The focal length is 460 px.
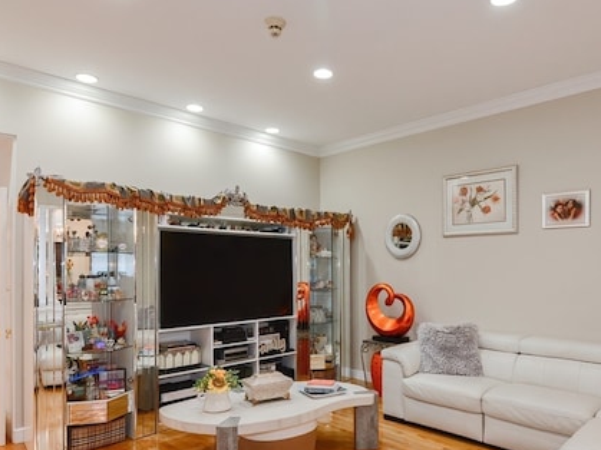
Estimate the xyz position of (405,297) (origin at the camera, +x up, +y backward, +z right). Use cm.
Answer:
(-77, -475, 112)

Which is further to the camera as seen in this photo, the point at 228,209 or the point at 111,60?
the point at 228,209

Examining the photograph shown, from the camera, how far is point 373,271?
216 inches

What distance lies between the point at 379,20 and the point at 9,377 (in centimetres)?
391

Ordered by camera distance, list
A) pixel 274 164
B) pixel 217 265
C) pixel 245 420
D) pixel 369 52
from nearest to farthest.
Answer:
pixel 245 420 → pixel 369 52 → pixel 217 265 → pixel 274 164

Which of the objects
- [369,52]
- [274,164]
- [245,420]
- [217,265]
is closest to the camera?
[245,420]

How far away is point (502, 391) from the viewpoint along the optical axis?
128 inches

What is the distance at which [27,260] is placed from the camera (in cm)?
390

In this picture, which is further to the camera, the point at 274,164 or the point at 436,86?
the point at 274,164

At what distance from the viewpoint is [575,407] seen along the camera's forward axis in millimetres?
2848

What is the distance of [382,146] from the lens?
5452 millimetres

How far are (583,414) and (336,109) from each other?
3.43 m

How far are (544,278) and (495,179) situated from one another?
1058 millimetres

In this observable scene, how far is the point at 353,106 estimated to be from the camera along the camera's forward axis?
4.61 meters

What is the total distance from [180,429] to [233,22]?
8.59ft

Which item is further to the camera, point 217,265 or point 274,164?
point 274,164

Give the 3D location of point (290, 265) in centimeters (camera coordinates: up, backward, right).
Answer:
(-48, -531, -10)

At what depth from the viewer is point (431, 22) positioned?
299cm

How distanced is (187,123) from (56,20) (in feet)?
6.09

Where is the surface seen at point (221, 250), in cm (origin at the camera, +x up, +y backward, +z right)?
(-27, -480, -79)

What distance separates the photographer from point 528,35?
3.07 meters

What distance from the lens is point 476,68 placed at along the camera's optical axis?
3625mm

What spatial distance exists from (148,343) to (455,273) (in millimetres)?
3021
